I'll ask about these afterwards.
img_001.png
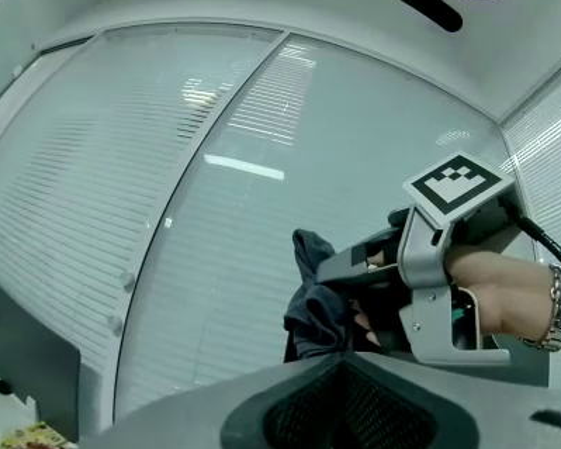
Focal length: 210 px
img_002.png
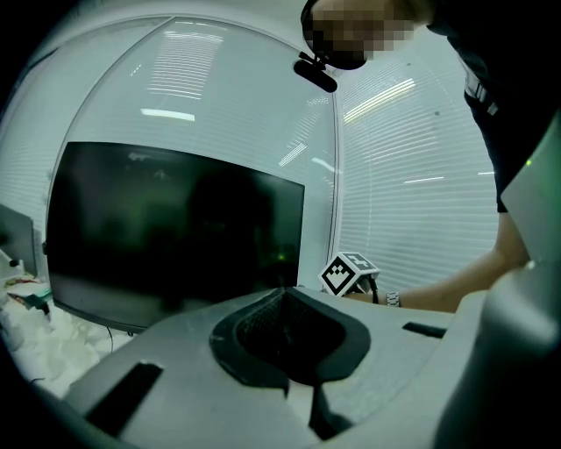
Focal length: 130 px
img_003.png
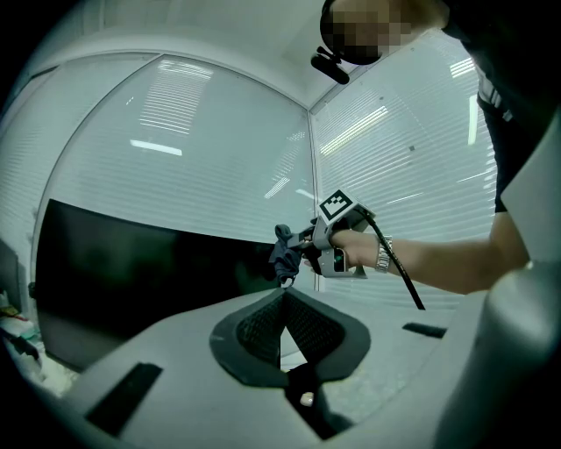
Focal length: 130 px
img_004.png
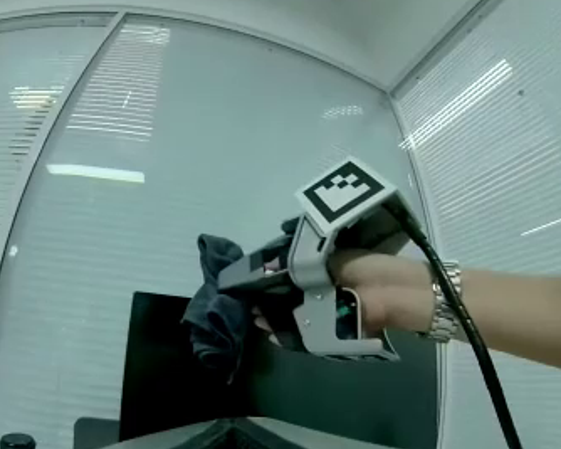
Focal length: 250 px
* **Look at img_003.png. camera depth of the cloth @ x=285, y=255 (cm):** 28.9
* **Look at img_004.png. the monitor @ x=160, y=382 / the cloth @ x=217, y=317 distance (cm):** 13.4
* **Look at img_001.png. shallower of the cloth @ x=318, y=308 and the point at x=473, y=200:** point at x=473, y=200
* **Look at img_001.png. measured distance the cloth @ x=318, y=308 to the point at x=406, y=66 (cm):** 129.0
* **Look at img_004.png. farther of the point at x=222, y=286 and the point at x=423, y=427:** point at x=423, y=427
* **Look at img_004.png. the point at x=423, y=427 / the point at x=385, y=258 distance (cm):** 50.2
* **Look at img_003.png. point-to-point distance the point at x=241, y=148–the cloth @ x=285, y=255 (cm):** 52.8
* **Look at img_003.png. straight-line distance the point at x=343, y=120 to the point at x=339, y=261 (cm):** 87.4
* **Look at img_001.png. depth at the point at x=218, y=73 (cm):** 72.7
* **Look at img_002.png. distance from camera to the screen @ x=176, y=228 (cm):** 20.1
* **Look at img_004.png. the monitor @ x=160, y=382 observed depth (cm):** 24.9
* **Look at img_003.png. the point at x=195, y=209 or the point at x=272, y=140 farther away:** point at x=272, y=140
